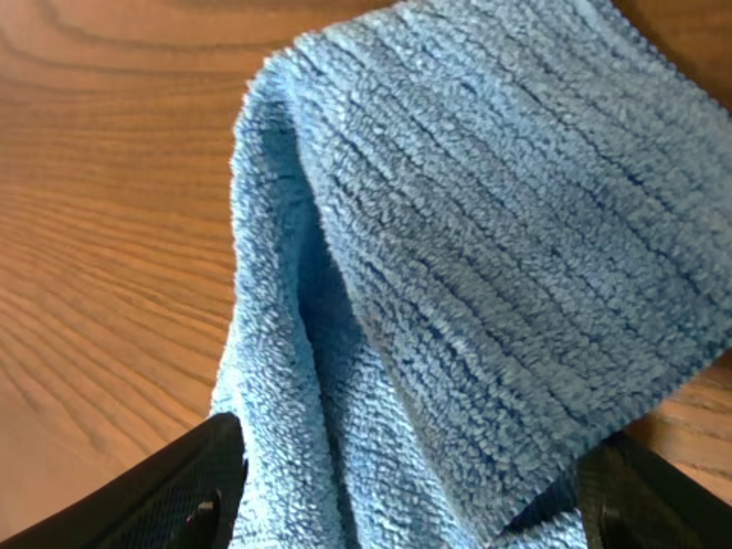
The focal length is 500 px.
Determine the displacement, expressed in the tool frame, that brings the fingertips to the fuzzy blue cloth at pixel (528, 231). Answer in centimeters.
Right 2.6 centimeters, then up 3.5 centimeters, then forward 2.8 centimeters.
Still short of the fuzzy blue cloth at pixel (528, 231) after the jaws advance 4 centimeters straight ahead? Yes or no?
No.
